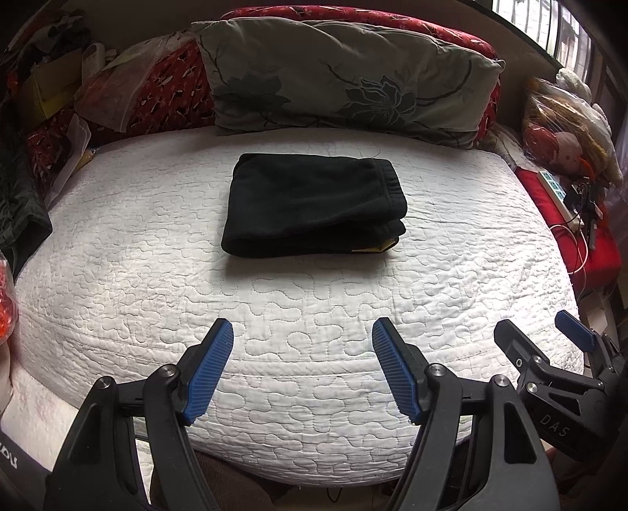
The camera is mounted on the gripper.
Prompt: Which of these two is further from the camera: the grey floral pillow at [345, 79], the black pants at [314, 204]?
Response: The grey floral pillow

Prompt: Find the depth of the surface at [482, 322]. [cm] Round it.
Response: 23 cm

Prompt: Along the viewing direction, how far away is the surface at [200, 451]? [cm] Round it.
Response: 19 cm

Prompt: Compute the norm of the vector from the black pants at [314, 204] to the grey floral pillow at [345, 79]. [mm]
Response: 313 mm

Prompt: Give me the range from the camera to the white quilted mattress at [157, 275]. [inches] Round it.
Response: 10 in

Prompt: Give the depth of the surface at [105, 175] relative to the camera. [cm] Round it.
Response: 39 cm

